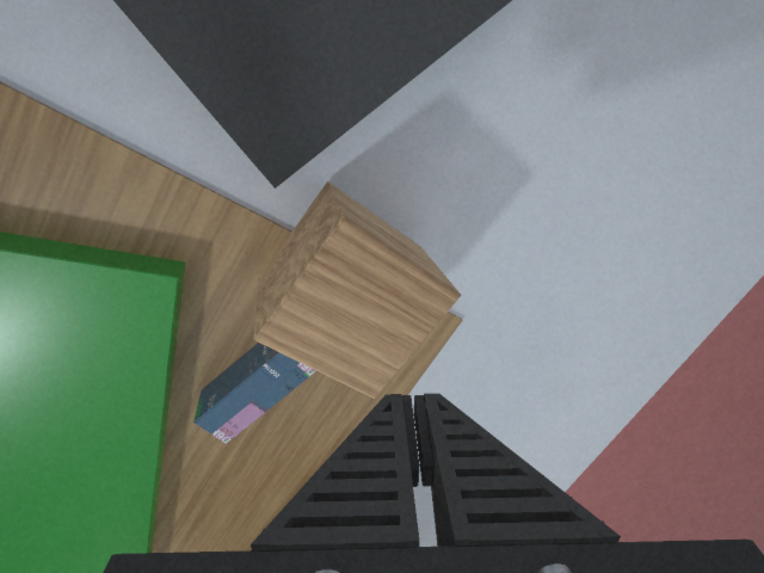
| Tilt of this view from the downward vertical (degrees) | 28 |
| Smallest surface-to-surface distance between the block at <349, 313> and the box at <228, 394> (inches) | 0.4 |
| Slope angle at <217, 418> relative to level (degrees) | 0 |
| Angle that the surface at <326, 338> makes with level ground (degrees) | 0 |
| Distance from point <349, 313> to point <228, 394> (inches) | 3.1 |
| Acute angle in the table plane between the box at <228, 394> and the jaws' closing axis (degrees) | 38 |
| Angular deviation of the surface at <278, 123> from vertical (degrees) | 90 |
